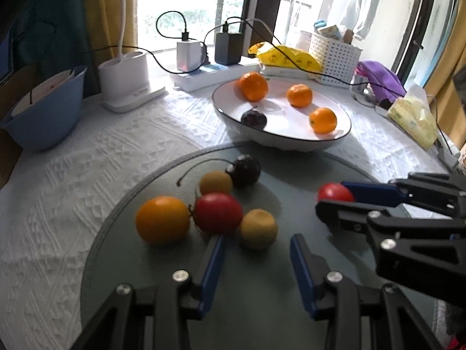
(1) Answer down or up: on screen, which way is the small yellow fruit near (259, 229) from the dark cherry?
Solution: down
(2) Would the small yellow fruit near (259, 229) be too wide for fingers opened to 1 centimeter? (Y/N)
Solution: Y
